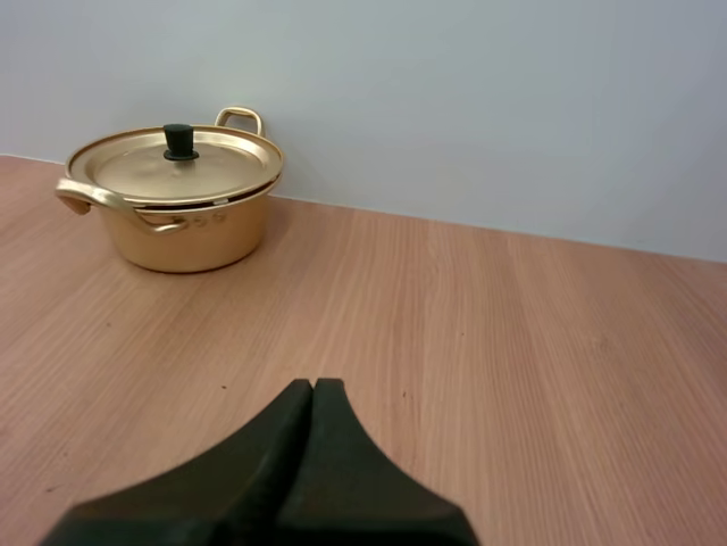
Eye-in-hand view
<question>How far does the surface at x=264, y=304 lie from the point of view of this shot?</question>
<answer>roughly 34.1 cm</answer>
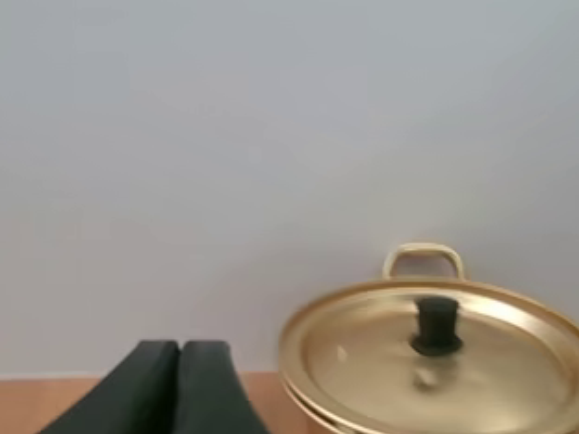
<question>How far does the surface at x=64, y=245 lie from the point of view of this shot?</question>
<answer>roughly 47.1 cm</answer>
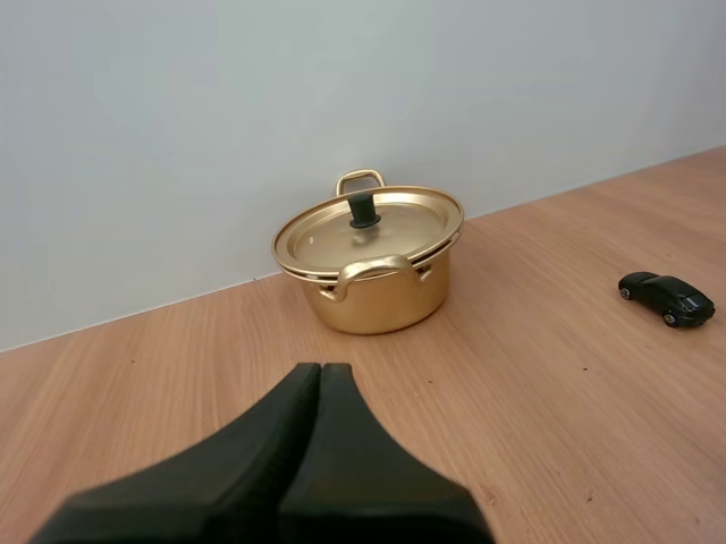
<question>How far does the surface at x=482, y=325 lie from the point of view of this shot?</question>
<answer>roughly 35.7 cm</answer>
